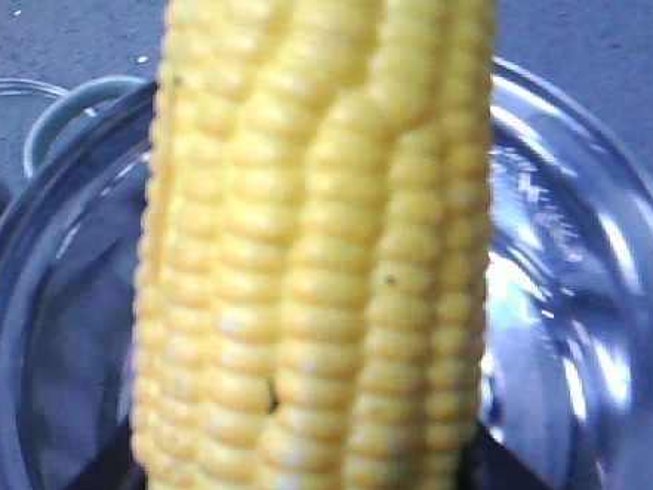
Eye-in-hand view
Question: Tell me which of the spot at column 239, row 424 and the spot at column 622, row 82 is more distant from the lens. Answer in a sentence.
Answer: For the spot at column 239, row 424 versus the spot at column 622, row 82, the deeper object is the spot at column 622, row 82.

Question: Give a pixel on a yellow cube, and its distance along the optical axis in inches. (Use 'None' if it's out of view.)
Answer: None

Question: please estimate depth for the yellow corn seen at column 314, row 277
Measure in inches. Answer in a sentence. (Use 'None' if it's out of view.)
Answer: The camera's distance to the yellow corn seen at column 314, row 277 comes out to 3.1 in.

